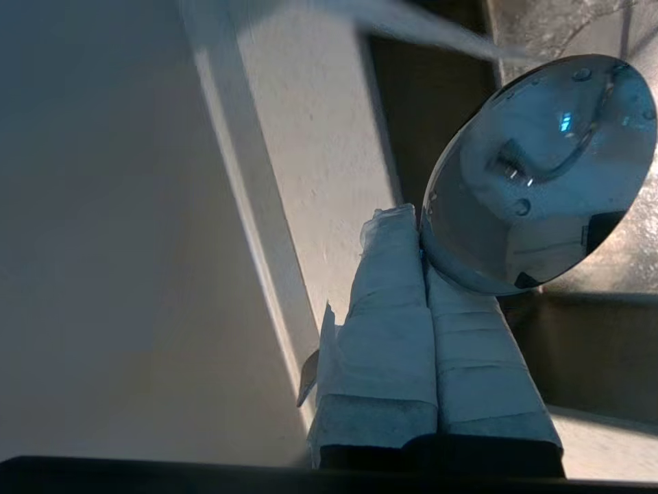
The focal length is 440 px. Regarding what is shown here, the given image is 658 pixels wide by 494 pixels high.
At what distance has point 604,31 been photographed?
1.324ft

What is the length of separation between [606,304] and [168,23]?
547 millimetres

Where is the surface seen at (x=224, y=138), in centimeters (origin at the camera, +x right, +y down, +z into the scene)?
(-11.0, -11.6, 48.5)

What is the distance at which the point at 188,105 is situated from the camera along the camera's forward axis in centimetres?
46.7

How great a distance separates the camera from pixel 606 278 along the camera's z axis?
1.529ft

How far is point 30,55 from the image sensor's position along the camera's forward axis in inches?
15.42

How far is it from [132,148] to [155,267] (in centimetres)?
11.7

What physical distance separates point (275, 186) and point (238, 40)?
0.494ft

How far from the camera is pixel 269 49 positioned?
16.98 inches

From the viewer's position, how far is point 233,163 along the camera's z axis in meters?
0.49

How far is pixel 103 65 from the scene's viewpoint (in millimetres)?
424

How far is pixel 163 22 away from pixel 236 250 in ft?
0.79

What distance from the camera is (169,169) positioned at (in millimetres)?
462

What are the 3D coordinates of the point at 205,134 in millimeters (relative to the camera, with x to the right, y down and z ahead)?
(-128, -118, 480)

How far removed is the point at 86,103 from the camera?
41.8cm

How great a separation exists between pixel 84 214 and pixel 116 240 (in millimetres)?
35

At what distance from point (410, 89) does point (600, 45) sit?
0.20 metres

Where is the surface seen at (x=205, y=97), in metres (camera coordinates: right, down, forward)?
(-0.128, -0.156, 0.475)
